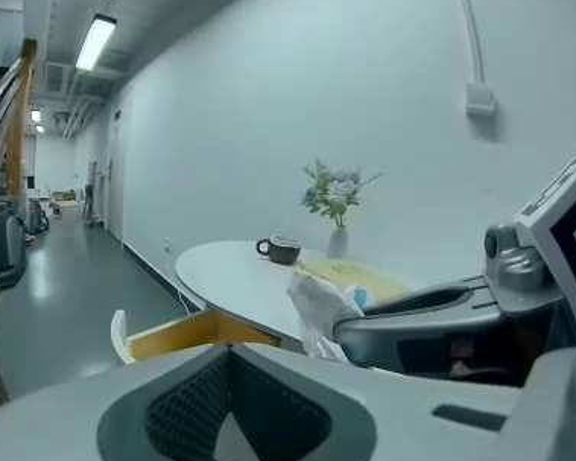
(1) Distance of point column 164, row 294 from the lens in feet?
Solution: About 5.3 feet.
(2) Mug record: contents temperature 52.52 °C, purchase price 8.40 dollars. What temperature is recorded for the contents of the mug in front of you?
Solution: 52.52 °C
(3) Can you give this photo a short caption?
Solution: Robot at a white table in a hallway
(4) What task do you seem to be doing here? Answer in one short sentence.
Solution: I seem to be handling a crumpled white tissue at the table, perhaps to wipe it or clear it away.
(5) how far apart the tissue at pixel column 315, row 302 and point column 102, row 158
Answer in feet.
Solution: About 13.8 feet.
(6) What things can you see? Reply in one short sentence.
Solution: I can see a white table with a dark mug, a vase of flowers, a yellow cloth or mat and a crumpled white tissue, plus a chair, a robot arm and a long corridor.
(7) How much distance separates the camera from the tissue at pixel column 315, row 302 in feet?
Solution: About 0.5 feet.
